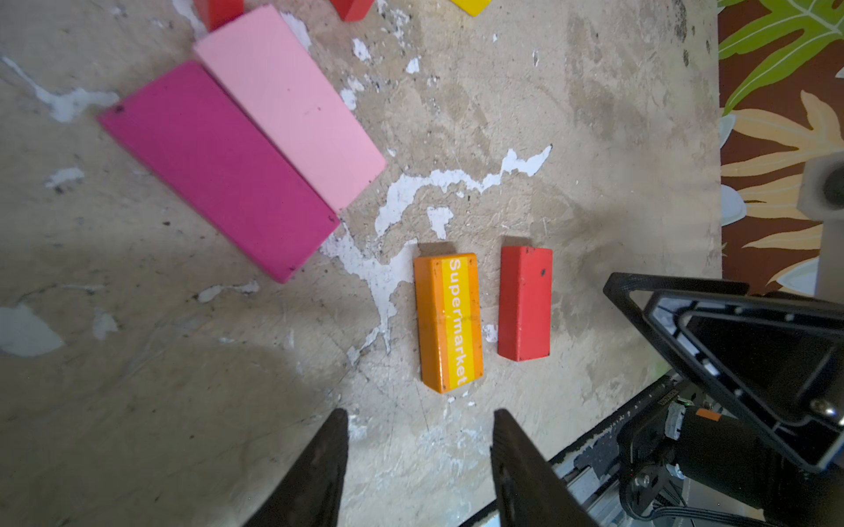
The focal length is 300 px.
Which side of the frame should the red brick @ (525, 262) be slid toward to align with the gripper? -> Left.
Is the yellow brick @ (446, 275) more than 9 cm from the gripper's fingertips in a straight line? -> No.
